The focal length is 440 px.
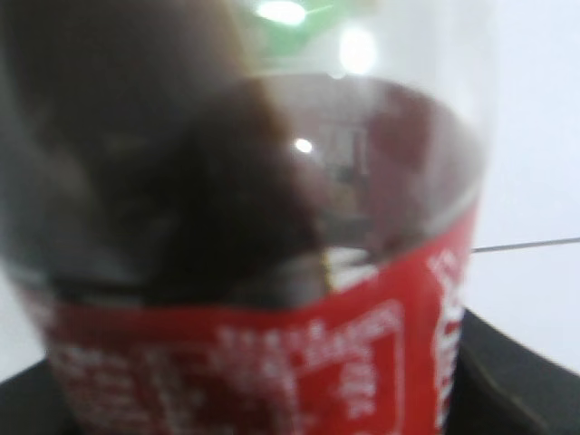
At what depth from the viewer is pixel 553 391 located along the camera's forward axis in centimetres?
6.3

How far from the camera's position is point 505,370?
6.9cm

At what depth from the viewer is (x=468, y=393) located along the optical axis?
0.209 feet

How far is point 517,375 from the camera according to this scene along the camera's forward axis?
0.068m

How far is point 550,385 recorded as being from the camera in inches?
2.53

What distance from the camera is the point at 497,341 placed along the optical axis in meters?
0.078
